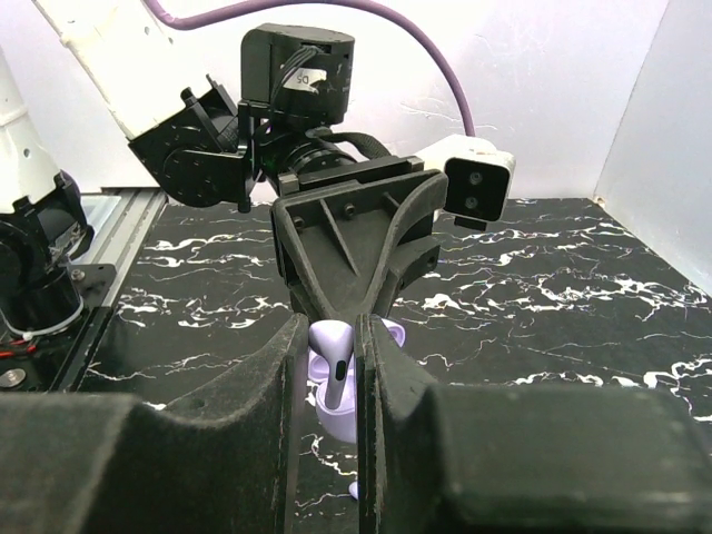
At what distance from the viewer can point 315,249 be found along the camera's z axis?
21.8 cm

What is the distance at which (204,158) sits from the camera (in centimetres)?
29.1

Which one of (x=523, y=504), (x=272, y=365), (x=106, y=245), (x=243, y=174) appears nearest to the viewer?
(x=523, y=504)

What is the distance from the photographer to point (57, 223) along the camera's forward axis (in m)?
0.370

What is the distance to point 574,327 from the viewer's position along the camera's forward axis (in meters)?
0.478

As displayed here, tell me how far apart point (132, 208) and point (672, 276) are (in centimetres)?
76.3

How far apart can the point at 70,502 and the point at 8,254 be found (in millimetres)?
405

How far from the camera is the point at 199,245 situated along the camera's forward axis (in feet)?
1.888

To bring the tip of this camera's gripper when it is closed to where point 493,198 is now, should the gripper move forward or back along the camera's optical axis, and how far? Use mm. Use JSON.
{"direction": "forward", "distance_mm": 130}

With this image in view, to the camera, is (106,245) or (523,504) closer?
(523,504)

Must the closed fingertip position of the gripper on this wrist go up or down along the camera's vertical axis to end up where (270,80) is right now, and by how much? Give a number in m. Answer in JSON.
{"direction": "up", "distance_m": 0.136}

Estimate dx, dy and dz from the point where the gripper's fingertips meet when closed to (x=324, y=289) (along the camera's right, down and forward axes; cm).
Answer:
(-0.7, -0.8, 5.0)

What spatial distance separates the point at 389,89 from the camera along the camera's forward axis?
2.112 feet

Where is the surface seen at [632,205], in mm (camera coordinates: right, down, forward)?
(442, -106, 695)

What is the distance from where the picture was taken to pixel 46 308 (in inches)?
15.80

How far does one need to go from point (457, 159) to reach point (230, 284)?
1.074 feet

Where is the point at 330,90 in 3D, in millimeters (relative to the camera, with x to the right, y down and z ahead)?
(-16, -110, 267)

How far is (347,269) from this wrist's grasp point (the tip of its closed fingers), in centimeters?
6.3

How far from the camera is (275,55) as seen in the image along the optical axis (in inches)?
10.33

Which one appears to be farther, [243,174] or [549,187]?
[549,187]

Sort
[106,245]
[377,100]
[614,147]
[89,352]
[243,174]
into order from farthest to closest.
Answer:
1. [614,147]
2. [377,100]
3. [106,245]
4. [89,352]
5. [243,174]

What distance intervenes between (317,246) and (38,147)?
29.2cm

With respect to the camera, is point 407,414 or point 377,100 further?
point 377,100

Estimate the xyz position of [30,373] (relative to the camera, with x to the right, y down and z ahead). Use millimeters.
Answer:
(-287, 90, 380)

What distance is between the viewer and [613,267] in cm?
58.2

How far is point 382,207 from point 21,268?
30.7 cm
